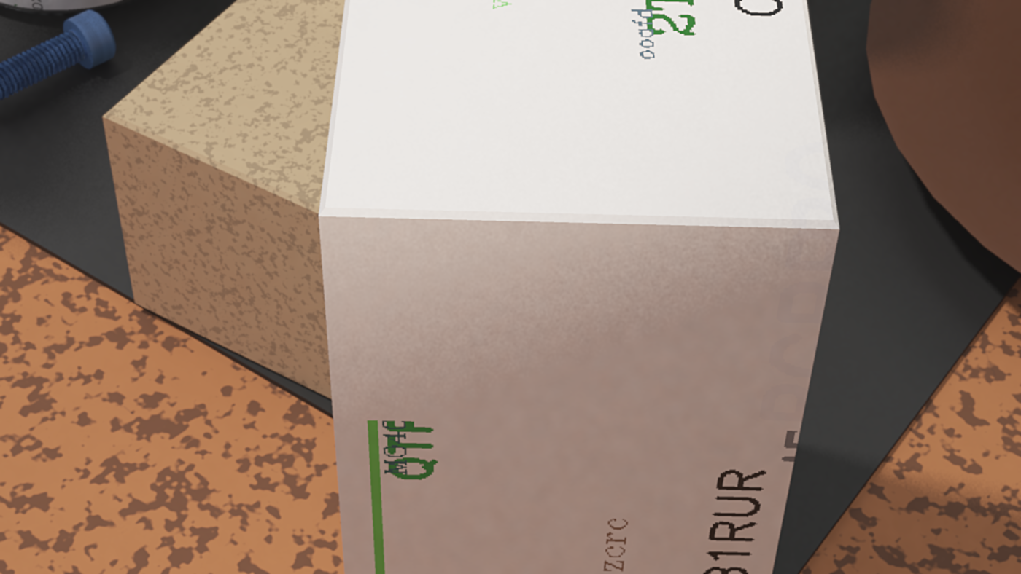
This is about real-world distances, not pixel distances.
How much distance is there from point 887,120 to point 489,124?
0.620ft

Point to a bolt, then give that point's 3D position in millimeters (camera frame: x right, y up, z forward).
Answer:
(60, 53), at (-104, 54, 450)

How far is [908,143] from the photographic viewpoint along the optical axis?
422mm

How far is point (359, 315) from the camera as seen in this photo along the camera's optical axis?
261 mm

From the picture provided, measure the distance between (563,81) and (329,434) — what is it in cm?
13.9

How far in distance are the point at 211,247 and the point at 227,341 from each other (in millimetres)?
26

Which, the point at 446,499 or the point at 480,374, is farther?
the point at 446,499

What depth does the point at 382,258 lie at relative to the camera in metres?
0.253

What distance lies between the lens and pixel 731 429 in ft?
0.906

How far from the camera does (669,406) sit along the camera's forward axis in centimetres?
27.3

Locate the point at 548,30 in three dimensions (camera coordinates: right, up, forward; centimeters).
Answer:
(0.5, 3.6, 27.3)

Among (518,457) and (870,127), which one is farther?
(870,127)

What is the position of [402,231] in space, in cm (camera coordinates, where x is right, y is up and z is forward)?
(-1.4, 0.7, 24.9)

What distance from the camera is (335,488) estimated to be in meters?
0.375

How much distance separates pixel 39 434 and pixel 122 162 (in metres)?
0.057

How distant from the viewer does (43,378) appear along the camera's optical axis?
39.3 cm

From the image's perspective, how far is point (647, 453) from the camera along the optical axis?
0.280 metres

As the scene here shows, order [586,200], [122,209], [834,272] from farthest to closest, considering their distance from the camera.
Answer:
[834,272] → [122,209] → [586,200]
